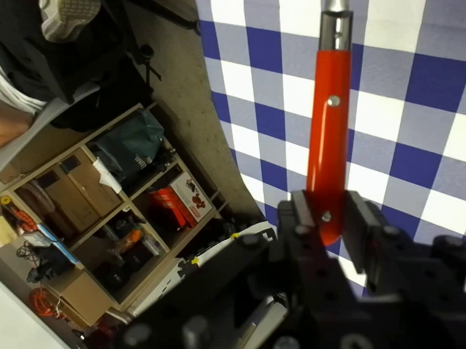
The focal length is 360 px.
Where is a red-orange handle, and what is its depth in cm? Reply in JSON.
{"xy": [330, 110], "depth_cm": 15.2}
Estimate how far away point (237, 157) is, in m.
0.51
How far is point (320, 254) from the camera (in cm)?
11.0
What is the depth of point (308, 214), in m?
0.14
